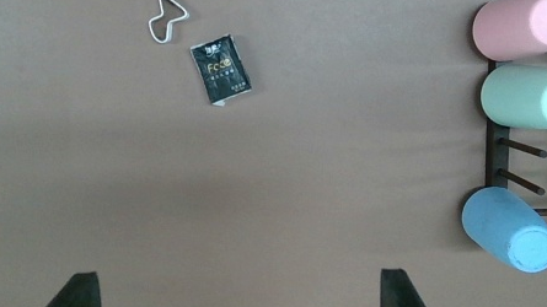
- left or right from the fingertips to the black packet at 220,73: left
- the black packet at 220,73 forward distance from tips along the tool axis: 16.7in
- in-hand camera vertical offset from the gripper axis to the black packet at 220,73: 2.0in up
